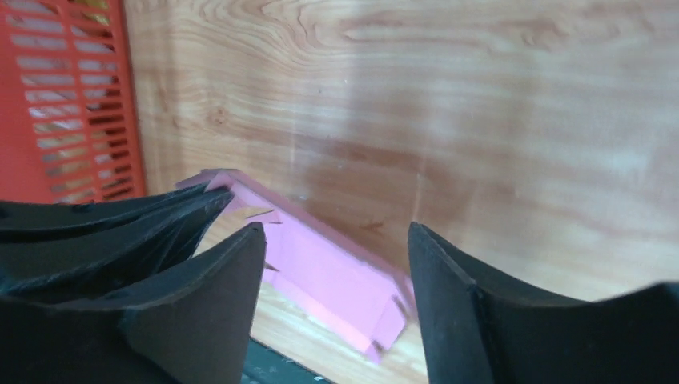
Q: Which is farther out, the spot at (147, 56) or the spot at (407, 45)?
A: the spot at (147, 56)
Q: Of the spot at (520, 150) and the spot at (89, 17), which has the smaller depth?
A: the spot at (520, 150)
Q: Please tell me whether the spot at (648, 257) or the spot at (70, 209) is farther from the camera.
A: the spot at (648, 257)
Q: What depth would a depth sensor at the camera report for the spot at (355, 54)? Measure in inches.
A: roughly 10.3in
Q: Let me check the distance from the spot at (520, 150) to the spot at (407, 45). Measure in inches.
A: roughly 4.1in
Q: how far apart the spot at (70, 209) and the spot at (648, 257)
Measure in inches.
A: roughly 12.9in
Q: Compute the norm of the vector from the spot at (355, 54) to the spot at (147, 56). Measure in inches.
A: roughly 10.2in
